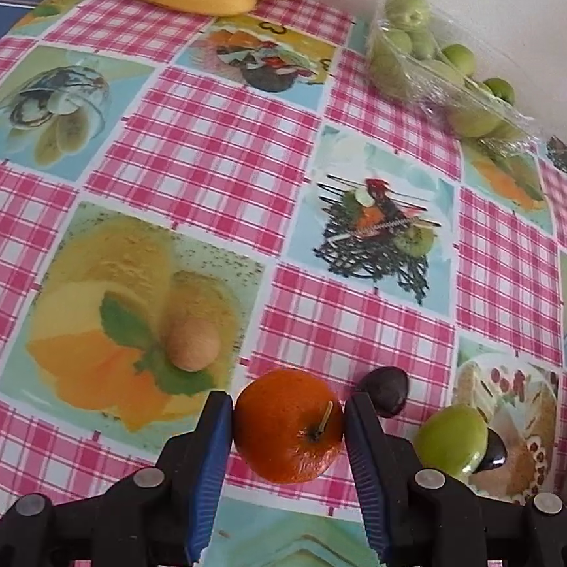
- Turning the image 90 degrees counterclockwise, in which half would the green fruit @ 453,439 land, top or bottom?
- top
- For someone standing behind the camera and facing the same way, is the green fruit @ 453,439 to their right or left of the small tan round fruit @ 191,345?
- right
